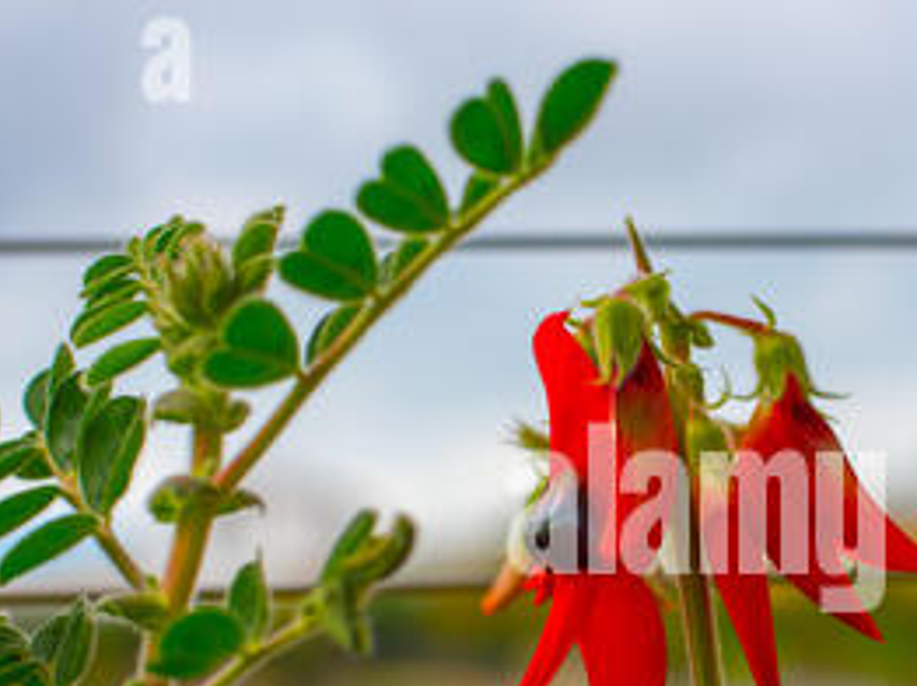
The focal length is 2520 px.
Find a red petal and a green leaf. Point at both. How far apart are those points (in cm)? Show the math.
Red petal: at (621, 684), depth ≈ 42.0 cm
Green leaf: at (110, 449), depth ≈ 41.6 cm
Difference in the image plane ≈ 9.3 cm
Depth difference = 42.0 - 41.6 = 0.4 cm
Total distance = sqrt(difference in the image plane^2 + depth difference^2) = sqrt(9.3^2 + 0.4^2) = 9.3 cm
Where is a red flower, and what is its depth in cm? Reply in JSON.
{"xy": [600, 568], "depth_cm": 41.5}
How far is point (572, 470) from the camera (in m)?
0.416
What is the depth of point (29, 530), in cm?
43.4
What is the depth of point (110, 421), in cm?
41.7
